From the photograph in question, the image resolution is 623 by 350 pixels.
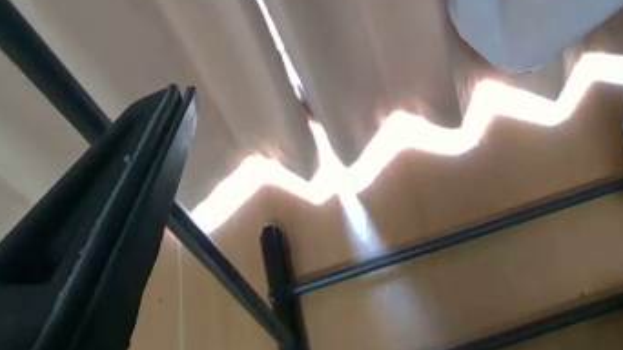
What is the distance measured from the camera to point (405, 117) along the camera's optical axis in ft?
3.135

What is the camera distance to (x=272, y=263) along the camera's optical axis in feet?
3.012

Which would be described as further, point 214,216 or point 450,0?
point 214,216

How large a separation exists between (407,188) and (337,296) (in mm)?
200

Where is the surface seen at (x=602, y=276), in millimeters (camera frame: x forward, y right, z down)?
(787, 399, 140)

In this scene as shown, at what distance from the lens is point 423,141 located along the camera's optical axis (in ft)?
3.169

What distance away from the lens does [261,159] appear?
968 millimetres

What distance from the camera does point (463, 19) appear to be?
0.726m

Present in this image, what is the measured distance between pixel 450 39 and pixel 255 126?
12.41 inches

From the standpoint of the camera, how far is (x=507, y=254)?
84.0 centimetres

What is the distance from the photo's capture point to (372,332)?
0.840 m

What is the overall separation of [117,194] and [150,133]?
0.089ft

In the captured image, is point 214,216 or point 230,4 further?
point 214,216

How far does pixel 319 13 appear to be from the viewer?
2.401 feet

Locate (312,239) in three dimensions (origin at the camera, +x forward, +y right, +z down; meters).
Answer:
(0.937, 0.002, 0.100)

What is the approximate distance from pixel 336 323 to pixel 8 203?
0.543m

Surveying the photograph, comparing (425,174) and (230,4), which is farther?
(425,174)

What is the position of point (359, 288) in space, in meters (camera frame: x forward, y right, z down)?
(0.876, 0.071, 0.166)

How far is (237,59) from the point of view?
0.778m

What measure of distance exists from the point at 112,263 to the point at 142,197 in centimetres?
2.2

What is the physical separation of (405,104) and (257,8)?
32.4 cm
